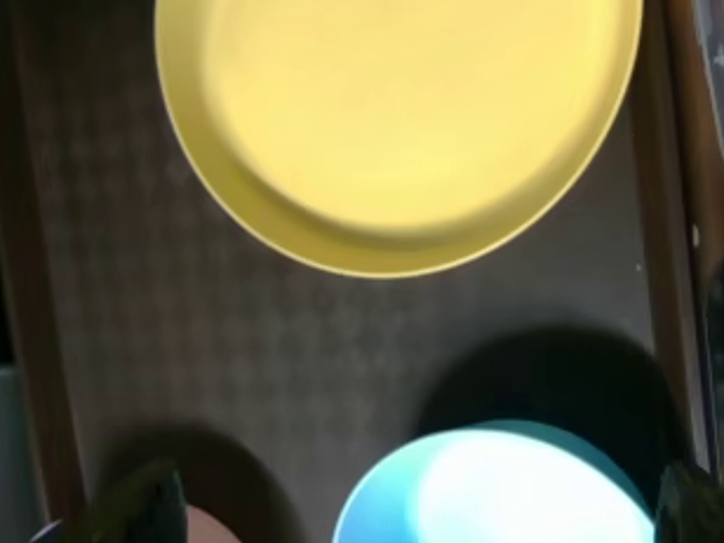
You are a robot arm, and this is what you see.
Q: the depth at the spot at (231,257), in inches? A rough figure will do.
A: Roughly 13 inches from the viewpoint.
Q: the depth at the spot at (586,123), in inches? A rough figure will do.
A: Roughly 10 inches from the viewpoint.
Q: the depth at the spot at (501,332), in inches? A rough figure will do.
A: Roughly 11 inches from the viewpoint.
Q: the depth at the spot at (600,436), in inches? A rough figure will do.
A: Roughly 11 inches from the viewpoint.
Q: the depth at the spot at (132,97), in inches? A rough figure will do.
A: Roughly 13 inches from the viewpoint.
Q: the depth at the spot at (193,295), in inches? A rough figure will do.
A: Roughly 13 inches from the viewpoint.
